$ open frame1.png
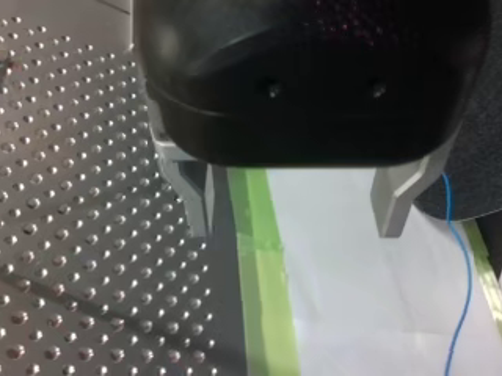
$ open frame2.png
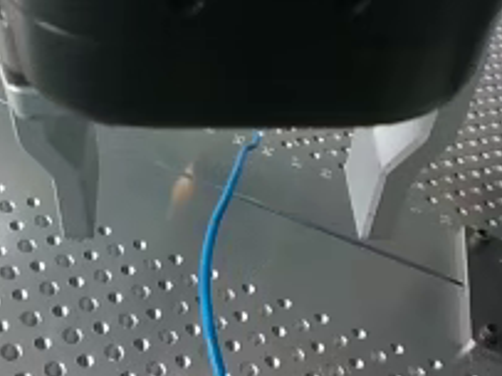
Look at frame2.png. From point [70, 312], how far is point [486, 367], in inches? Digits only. 8.4
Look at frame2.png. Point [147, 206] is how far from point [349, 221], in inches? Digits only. 5.0
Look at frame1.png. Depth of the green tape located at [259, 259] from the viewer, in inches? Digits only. 16.5
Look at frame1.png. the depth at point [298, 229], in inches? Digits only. 18.5
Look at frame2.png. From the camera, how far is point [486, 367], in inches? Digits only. 15.8
